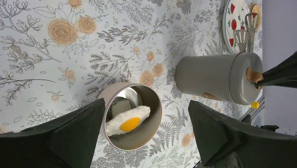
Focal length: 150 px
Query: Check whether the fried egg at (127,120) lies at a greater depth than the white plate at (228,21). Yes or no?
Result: No.
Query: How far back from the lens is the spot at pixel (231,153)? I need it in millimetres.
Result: 75 mm.
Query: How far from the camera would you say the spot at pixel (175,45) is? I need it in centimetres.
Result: 38.3 cm.
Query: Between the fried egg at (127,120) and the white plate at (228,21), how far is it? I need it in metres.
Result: 0.479 m.
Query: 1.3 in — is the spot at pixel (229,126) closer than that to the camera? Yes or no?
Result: No.
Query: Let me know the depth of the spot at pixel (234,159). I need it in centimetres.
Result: 7.3 cm.
